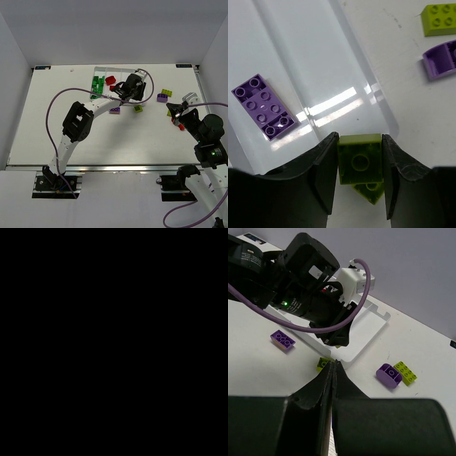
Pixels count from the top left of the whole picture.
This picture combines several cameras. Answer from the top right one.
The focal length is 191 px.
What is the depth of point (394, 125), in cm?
23.3
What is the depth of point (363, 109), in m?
0.227
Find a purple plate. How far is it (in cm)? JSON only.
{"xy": [263, 106], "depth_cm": 19.1}
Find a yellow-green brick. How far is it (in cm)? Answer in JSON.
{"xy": [360, 165], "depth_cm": 13.4}
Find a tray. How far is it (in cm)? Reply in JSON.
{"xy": [313, 42], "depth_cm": 22.2}
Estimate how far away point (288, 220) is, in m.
0.060
